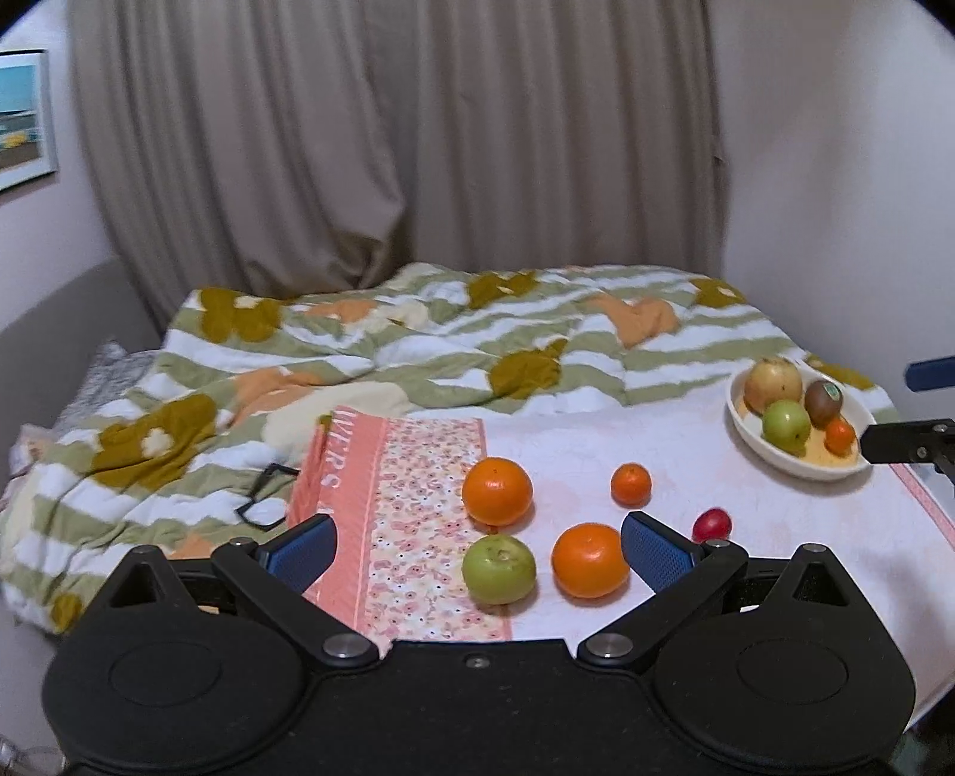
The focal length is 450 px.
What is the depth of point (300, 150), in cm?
109.3
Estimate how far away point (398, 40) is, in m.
0.982
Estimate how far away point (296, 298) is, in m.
1.357
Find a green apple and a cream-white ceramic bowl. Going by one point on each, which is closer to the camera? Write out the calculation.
Green apple: pixel (499, 569), depth ~ 29.0 cm
Cream-white ceramic bowl: pixel (751, 437), depth ~ 37.5 cm
Comparison: 29.0 < 37.5
Closer: green apple
